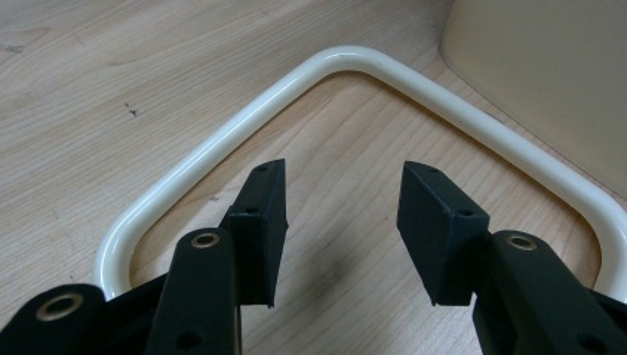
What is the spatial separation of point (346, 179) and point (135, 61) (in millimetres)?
134

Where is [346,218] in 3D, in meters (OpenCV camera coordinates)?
(0.014, 0.017, 0.138)

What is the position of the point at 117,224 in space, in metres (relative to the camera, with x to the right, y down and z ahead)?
(-0.074, 0.018, 0.121)

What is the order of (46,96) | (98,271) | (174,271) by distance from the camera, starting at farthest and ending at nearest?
1. (46,96)
2. (98,271)
3. (174,271)

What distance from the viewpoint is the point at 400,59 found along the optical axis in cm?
17.7

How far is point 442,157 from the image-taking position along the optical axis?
0.494 ft

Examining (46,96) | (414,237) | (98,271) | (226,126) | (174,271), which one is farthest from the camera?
(46,96)

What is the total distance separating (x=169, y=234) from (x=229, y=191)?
3.0cm

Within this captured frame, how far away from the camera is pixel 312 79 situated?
0.157 meters

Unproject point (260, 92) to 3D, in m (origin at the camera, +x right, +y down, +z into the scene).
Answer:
(-0.028, -0.044, 0.167)

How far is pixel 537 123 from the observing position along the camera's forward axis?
0.153m

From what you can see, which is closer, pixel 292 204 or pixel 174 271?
pixel 174 271

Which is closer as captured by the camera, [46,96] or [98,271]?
[98,271]

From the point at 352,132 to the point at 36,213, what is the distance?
0.477 ft

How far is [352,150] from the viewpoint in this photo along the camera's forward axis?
6.00 inches

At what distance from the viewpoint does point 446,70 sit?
0.570ft

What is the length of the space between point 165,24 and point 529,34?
7.45 inches

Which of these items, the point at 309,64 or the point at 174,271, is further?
the point at 309,64

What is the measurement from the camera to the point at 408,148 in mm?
153

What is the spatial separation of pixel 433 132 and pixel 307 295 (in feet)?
0.316

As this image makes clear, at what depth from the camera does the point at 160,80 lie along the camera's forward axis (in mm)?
171

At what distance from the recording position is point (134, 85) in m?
0.170

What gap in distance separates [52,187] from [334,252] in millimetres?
130
